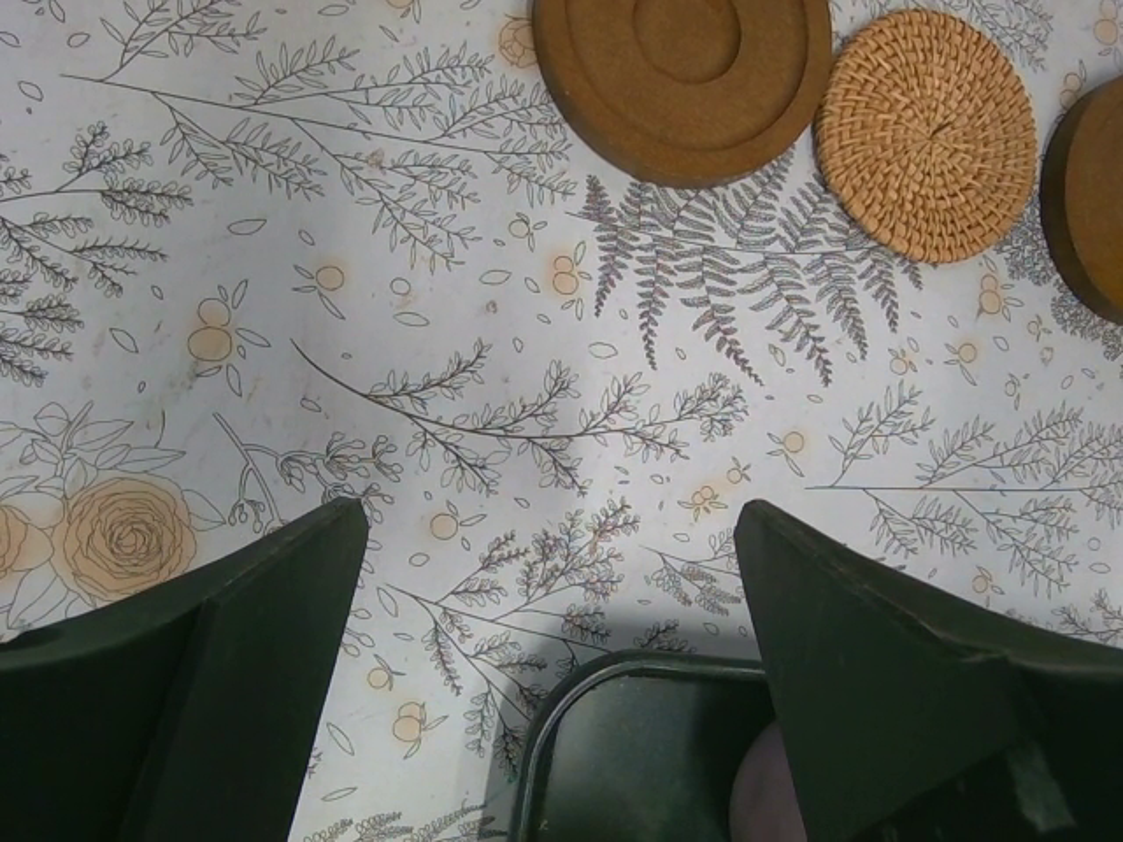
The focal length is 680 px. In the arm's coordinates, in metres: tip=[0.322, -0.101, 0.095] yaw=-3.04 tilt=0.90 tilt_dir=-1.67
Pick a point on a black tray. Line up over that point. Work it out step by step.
Black tray: at (637, 744)
Where the gripper would land: (490, 483)
Gap right in the picture ≈ 0.054 m
Gap up in the picture ≈ -0.095 m
Picture right, in the arm's axes = (cos(yaw), sin(yaw)) = (cos(-3.04), sin(-3.04)) = (-0.995, -0.101)
Picture up, in the arm's axes = (-sin(yaw), cos(yaw)) = (0.101, -0.995)
Move = gap right · picture right + gap up · picture up = 0.054 · (-0.995, -0.101) + (-0.095) · (0.101, -0.995) = (-0.063, 0.089) m
Target = tip + move = (0.322, -0.101) + (-0.063, 0.089) = (0.259, -0.012) m
Distance to move = √((-0.063)² + 0.089²) = 0.109 m
Lined up before the move (within 0.02 m)? 0.109 ≥ 0.02, so no
